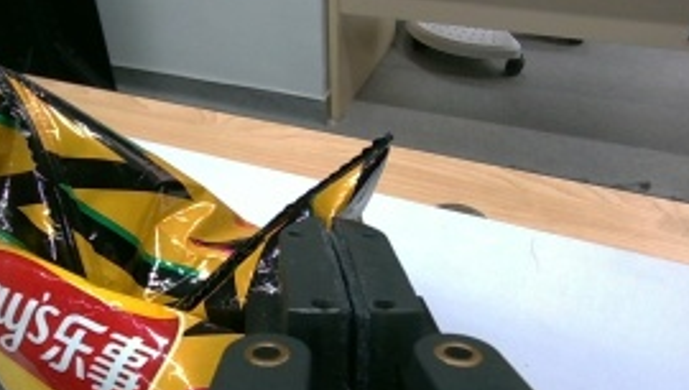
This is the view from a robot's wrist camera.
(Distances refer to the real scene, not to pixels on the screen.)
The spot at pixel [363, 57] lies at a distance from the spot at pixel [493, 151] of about 0.51 meters.
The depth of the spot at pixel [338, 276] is 0.09 meters.
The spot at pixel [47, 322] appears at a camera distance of 0.12 meters.
